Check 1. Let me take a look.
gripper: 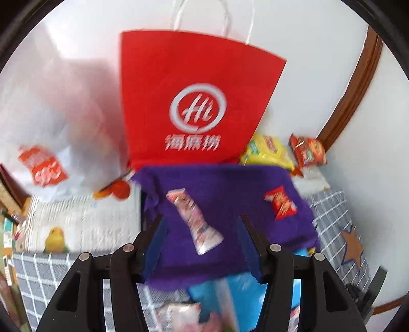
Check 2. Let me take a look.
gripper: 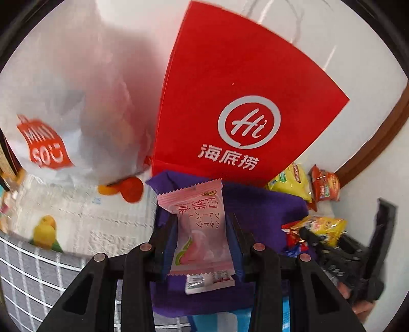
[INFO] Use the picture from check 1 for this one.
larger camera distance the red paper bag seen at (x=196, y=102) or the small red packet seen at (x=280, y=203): The small red packet
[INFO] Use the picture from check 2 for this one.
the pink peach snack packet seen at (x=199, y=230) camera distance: 115 mm
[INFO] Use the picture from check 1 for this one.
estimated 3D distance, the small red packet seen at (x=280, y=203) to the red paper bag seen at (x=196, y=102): 254 mm
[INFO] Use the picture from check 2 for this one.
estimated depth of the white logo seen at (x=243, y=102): 160 mm
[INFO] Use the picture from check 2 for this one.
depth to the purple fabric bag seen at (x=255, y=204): 299 mm
